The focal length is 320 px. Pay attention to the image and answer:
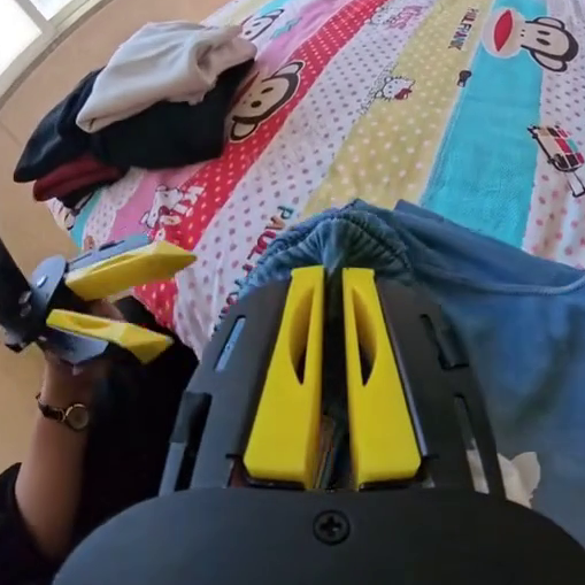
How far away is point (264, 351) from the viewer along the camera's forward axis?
0.278 feet

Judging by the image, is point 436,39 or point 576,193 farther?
point 436,39

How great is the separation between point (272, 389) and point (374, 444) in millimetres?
27

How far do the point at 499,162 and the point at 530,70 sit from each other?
0.21 metres

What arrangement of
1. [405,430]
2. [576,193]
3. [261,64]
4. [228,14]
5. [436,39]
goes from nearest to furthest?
[405,430] → [576,193] → [436,39] → [261,64] → [228,14]

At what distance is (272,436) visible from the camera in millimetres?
66

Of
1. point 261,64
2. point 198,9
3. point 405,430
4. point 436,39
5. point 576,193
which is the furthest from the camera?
point 198,9

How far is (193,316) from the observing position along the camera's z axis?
13.02 inches

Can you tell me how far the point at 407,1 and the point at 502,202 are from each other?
52.9cm

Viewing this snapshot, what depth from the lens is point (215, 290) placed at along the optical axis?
325 mm

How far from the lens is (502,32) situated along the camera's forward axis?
0.33 meters

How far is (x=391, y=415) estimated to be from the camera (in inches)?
2.65

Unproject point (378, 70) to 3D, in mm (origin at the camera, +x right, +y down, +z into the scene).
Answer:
(116, -318, 380)

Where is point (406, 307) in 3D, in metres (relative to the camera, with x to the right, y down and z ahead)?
(0.035, 0.005, 0.094)

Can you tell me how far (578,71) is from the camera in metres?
0.26

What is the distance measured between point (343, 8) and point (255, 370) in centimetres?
76.4

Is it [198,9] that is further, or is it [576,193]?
[198,9]

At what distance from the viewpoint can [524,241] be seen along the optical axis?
0.23 meters

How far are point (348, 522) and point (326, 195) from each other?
0.31 m

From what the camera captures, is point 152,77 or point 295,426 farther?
point 152,77

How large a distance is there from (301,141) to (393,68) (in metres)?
0.18

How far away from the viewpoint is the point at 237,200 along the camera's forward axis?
36.6cm

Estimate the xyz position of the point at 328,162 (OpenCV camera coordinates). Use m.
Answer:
(0.038, -0.145, 0.339)
